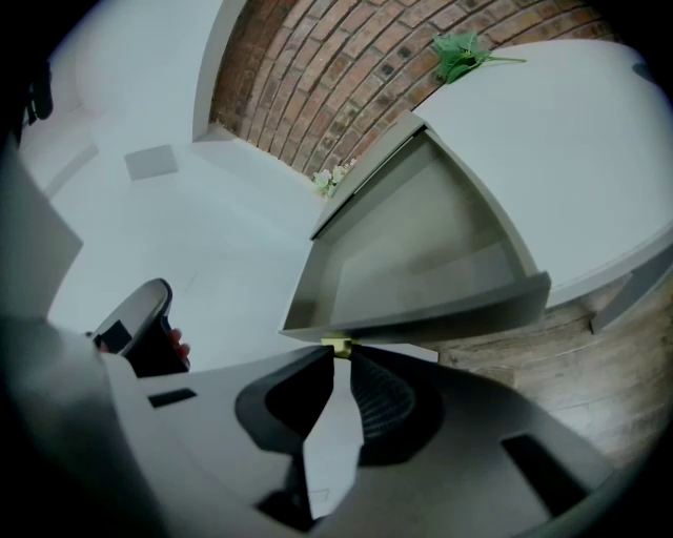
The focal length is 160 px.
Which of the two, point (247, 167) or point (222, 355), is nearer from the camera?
point (222, 355)

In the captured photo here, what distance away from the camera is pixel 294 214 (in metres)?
0.570

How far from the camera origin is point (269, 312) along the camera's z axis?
1.771 feet

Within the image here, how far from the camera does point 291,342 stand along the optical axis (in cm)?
54.6

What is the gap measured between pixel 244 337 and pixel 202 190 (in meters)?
0.640

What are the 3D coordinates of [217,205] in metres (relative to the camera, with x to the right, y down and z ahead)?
(-0.528, -0.263, 0.541)

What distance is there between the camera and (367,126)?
43.0 cm

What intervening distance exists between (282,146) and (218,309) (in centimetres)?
67.4

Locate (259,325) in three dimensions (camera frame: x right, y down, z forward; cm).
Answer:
(-29.5, 20.4, 50.6)

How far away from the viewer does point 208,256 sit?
476 mm

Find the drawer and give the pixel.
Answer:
[421,253]

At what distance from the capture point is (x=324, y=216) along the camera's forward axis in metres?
0.252

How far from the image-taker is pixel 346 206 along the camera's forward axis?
0.659 ft

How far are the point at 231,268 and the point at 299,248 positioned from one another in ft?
0.963

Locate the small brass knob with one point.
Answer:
(334, 346)

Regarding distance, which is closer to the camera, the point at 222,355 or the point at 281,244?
the point at 222,355

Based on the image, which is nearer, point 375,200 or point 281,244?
point 375,200

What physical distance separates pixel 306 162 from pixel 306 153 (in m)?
0.037

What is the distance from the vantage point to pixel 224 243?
0.523 m
